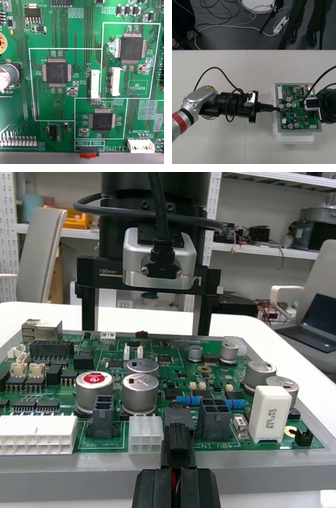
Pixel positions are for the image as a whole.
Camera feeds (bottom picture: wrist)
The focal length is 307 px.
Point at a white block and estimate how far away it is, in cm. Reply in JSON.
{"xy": [265, 411], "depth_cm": 13.7}
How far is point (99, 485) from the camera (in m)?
0.12
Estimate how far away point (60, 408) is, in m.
0.16
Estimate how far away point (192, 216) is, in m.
0.22
